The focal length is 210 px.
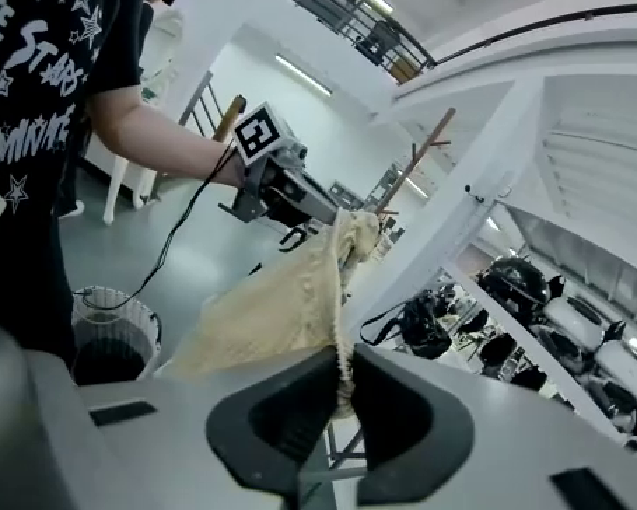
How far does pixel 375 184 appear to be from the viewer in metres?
4.416

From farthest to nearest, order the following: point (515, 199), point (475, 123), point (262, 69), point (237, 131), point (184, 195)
point (262, 69) → point (184, 195) → point (475, 123) → point (515, 199) → point (237, 131)

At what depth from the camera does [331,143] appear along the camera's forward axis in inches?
153.49

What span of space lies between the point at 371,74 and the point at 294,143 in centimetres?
340.2

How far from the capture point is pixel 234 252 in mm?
2081

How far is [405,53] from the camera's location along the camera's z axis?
2.374m

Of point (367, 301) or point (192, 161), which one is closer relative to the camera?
point (192, 161)

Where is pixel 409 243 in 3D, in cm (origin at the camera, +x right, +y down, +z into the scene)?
(48.2, -6.1, 105.3)

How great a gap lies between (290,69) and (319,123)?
119.7cm

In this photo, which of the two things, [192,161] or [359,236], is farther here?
[359,236]

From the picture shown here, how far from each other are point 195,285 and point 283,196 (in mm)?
1519

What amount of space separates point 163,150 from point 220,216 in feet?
7.915

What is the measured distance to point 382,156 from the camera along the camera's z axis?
410.4 centimetres

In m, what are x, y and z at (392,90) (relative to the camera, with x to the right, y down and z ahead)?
(1.057, -2.509, 2.547)

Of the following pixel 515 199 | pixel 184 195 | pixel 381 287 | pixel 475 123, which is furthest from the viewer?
pixel 184 195

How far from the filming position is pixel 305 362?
91mm

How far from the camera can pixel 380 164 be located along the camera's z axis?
4.195 meters

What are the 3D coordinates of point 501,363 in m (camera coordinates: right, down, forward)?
(1.032, 0.659, 0.882)

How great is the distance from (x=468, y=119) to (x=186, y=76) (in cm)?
256.9

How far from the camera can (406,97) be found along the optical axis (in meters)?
2.215

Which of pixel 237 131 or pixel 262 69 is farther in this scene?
pixel 262 69

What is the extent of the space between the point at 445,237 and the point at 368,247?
0.404 m

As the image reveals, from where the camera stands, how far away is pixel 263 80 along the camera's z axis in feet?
10.461
